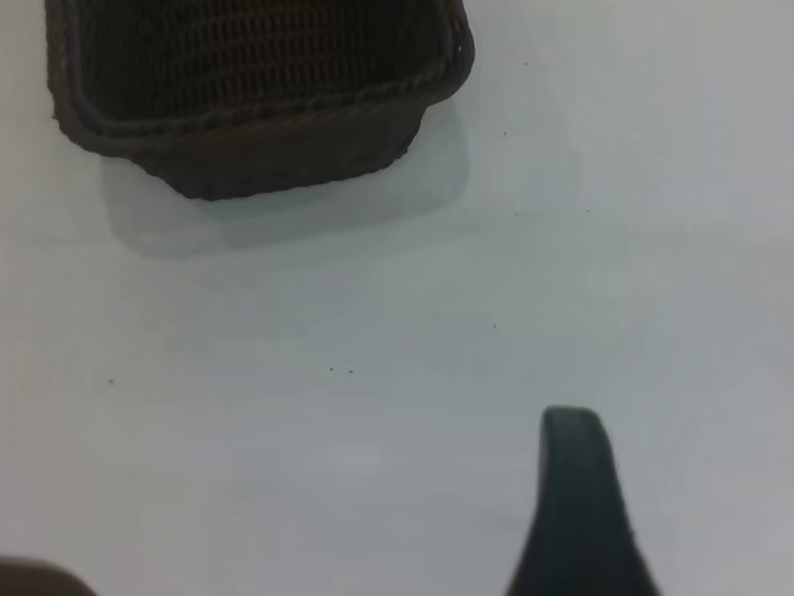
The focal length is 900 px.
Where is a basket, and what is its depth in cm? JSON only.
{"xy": [248, 25], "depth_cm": 54.5}
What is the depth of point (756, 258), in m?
0.51
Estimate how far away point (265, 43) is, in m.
0.54
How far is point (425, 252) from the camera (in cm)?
49.5
